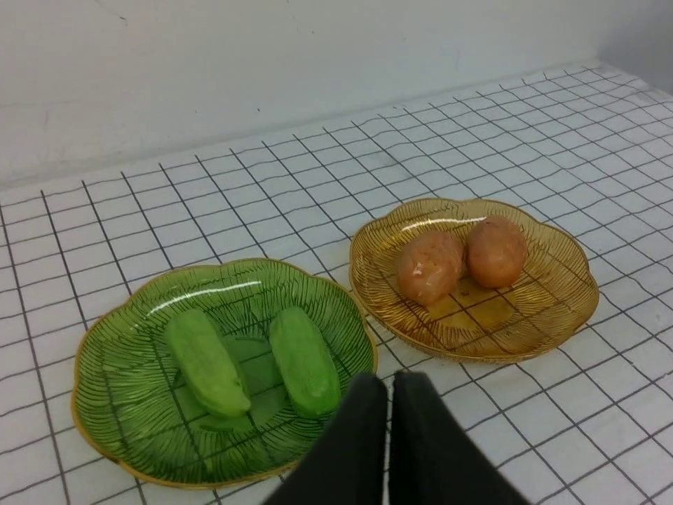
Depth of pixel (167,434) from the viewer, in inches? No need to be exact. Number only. 21
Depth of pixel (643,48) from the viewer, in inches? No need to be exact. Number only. 47
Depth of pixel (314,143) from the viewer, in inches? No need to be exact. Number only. 35
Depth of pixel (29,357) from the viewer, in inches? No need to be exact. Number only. 23
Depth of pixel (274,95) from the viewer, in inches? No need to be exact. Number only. 36
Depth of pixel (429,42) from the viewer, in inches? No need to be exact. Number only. 38
